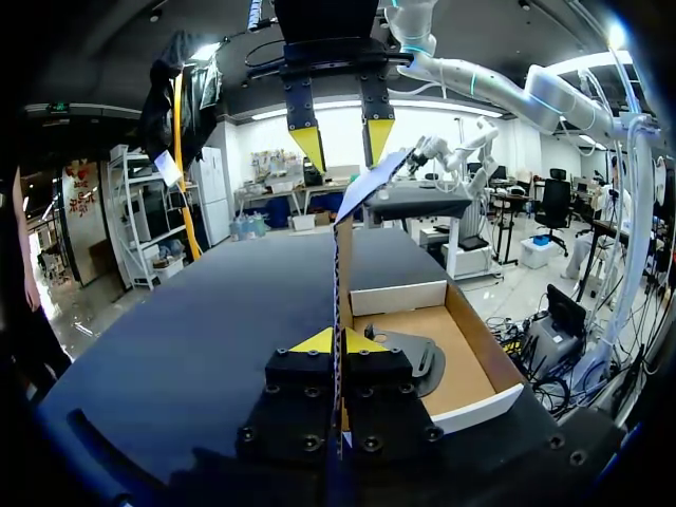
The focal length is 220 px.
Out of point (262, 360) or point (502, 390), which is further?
point (262, 360)

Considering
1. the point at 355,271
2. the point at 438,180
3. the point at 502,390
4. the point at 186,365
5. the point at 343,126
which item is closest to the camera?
the point at 502,390

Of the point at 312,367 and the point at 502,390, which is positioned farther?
the point at 502,390

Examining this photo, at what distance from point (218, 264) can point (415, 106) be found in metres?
5.206

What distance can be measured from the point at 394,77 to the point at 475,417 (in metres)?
5.002

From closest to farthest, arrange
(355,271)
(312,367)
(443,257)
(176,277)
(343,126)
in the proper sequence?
(312,367) → (355,271) → (176,277) → (443,257) → (343,126)

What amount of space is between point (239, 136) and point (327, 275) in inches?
214.08

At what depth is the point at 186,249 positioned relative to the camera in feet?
9.454

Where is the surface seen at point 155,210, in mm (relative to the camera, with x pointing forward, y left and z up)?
(2330, 2600, 531)

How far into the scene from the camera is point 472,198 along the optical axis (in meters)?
1.685

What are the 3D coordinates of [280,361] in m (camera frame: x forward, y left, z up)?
(0.076, 0.023, -0.044)

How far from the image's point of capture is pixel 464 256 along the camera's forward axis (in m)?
1.594

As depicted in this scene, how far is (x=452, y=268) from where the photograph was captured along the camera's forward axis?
60.51 inches

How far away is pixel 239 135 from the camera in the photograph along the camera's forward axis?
4.481 m

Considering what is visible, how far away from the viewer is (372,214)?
1.376m

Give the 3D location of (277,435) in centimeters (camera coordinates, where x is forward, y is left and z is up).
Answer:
(4.6, 1.8, -5.4)

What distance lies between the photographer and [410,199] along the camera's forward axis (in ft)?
4.553

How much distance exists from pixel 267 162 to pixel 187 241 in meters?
2.630

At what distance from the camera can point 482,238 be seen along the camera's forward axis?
172.2 cm

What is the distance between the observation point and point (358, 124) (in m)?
4.294

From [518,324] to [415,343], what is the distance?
1437 millimetres

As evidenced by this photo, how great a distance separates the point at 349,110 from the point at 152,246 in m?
4.487

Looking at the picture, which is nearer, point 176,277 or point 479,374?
point 479,374
